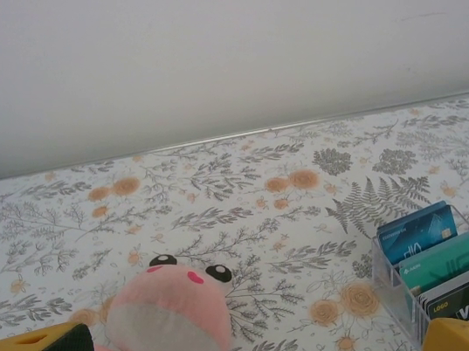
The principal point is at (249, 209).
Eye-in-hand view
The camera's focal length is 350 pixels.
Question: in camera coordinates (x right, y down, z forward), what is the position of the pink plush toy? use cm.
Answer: (-6.6, 8.8, 27.9)

